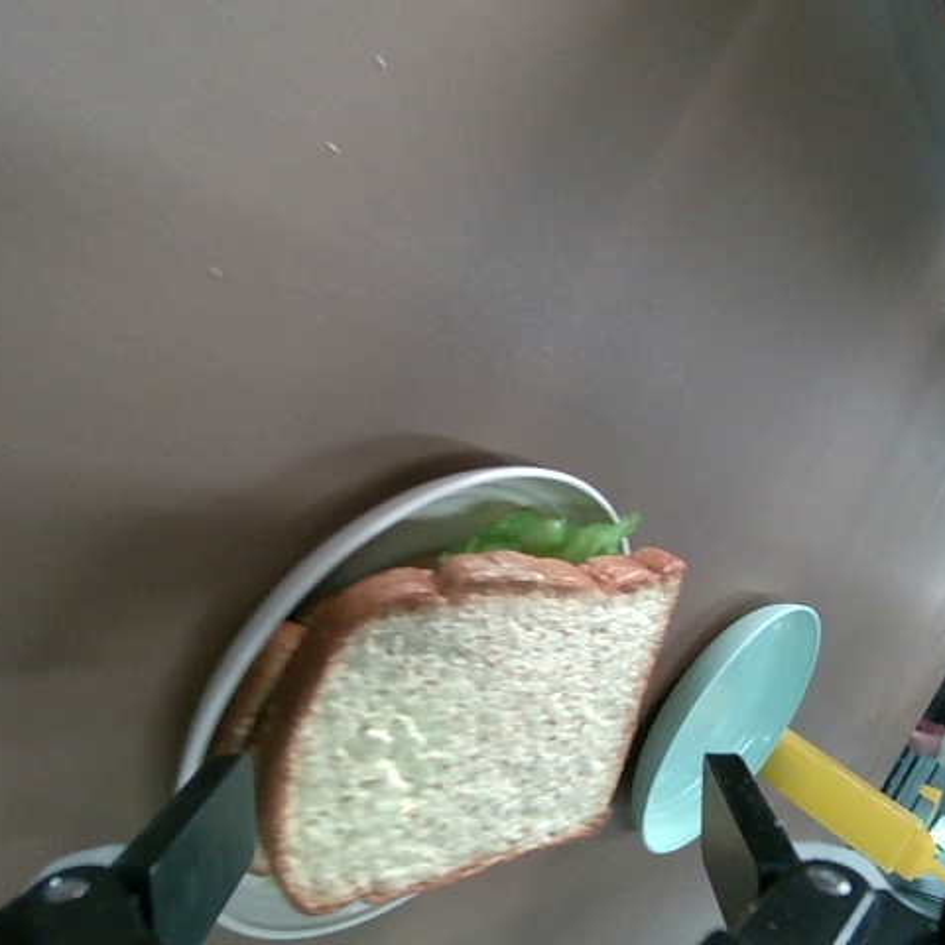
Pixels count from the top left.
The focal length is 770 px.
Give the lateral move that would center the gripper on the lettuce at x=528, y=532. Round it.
Probably 1 centimetre right.
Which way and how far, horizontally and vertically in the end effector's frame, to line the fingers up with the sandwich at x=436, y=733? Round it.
It's 2 centimetres left and 2 centimetres down.
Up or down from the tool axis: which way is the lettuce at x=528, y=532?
Move up.
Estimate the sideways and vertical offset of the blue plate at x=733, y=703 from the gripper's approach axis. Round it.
You'd move 16 centimetres right and 13 centimetres down.
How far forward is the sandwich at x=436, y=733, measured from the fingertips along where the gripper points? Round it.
7 centimetres more.
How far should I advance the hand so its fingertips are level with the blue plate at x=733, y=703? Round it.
Approximately 37 centimetres.
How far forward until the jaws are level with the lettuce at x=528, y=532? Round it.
12 centimetres along the approach axis.
